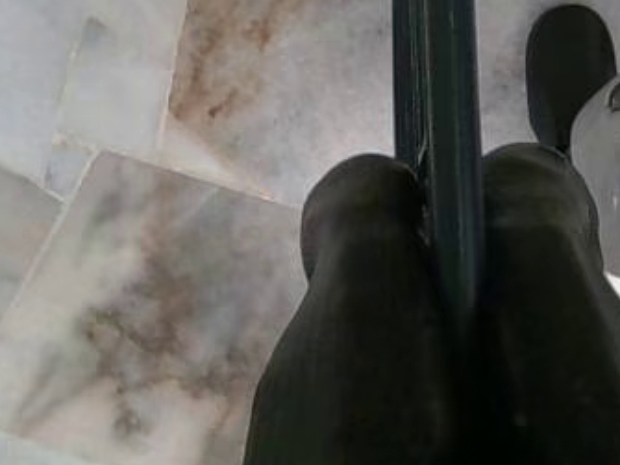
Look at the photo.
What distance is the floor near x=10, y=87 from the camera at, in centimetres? Approximately 68.3 cm.
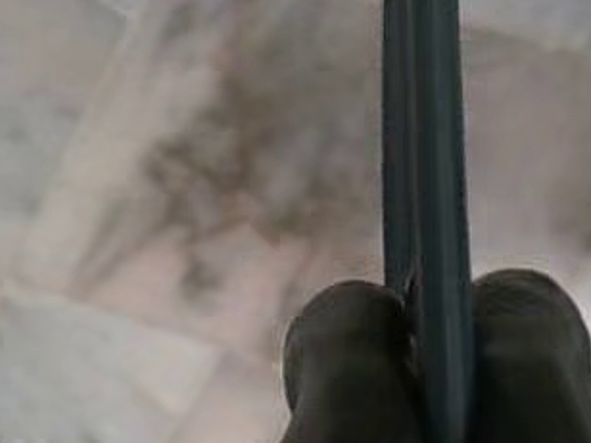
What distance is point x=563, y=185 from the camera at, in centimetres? Approximately 58.0 cm.
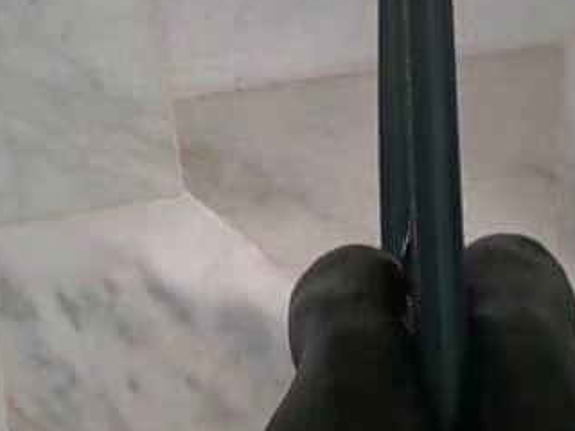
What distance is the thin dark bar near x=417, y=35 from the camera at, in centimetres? Approximately 7.9 cm.
